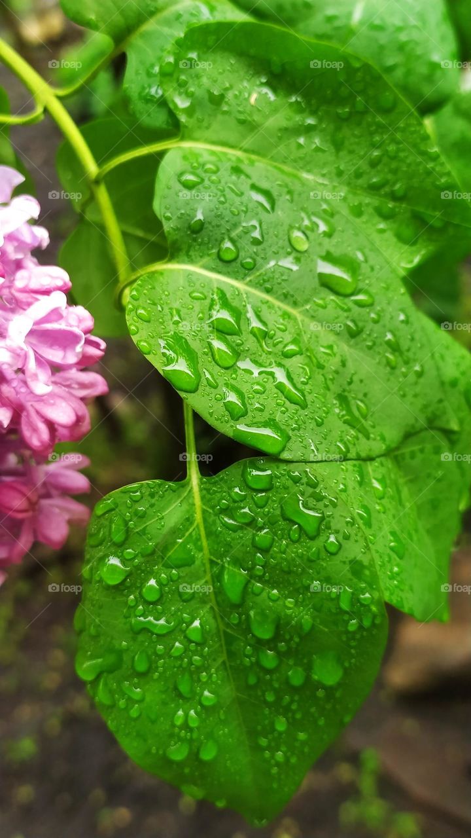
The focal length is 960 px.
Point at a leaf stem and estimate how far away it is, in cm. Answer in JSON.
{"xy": [137, 154], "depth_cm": 17.9}
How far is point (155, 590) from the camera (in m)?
0.160
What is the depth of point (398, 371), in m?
0.173
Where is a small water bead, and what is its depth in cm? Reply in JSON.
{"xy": [180, 364], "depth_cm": 15.3}
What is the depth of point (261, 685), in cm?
16.2
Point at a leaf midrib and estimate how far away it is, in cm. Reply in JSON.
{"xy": [214, 602], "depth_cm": 16.1}
